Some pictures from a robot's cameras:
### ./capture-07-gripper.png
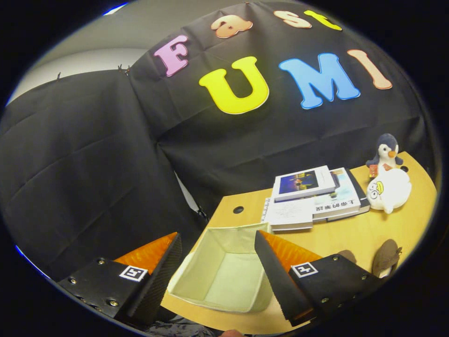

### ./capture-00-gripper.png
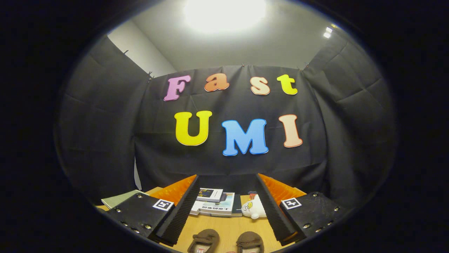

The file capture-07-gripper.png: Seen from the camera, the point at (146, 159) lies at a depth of 877 millimetres.
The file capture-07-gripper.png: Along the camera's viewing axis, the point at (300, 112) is 632 millimetres out.
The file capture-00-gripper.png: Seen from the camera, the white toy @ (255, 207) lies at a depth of 410 millimetres.
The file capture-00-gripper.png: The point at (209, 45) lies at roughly 1622 millimetres from the camera.
